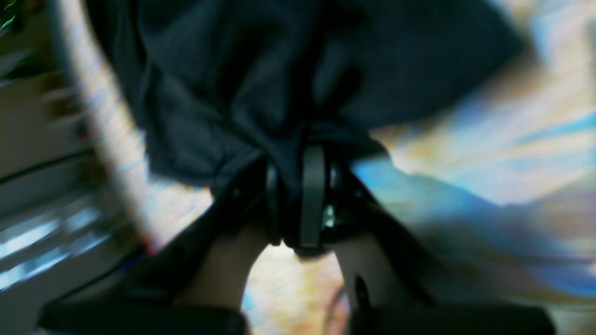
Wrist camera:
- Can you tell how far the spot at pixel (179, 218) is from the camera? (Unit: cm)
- Roughly 28.8 cm.
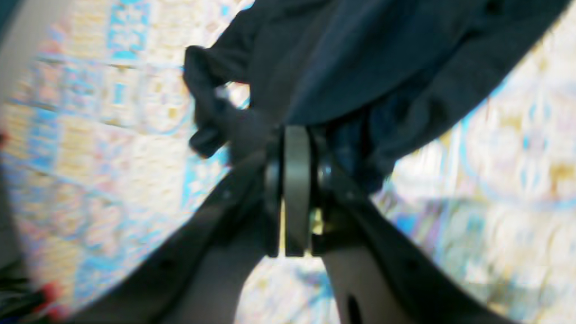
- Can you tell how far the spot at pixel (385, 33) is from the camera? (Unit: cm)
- Roughly 23.6 cm.
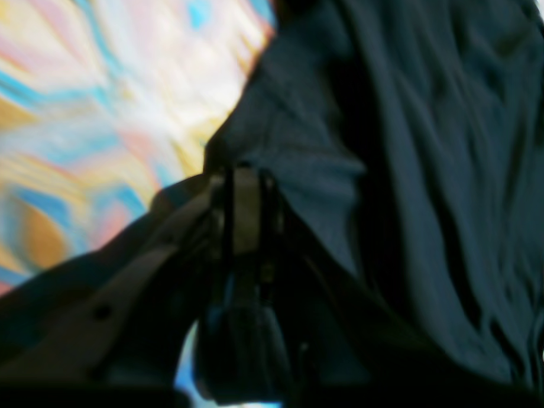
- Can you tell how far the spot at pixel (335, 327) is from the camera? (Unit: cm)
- Roughly 6.3 cm.
